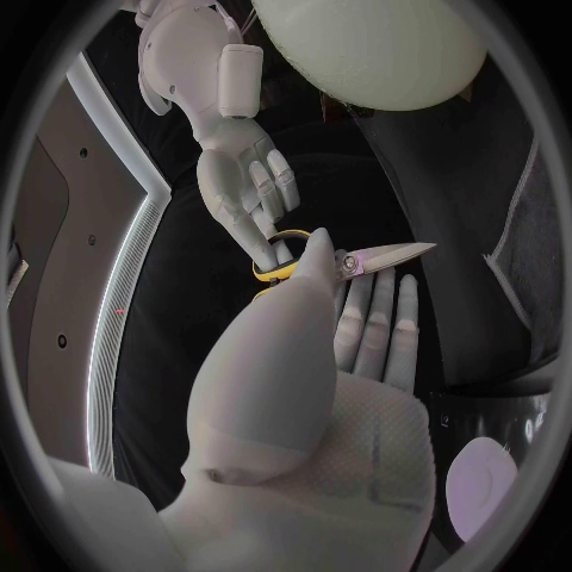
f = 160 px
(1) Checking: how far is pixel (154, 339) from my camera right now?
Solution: 62.1 centimeters
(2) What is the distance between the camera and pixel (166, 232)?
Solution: 92.0 centimeters
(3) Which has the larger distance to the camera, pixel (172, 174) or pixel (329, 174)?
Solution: pixel (172, 174)
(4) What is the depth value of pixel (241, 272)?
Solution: 62.5 centimeters
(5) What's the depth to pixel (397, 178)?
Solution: 21.2 centimeters
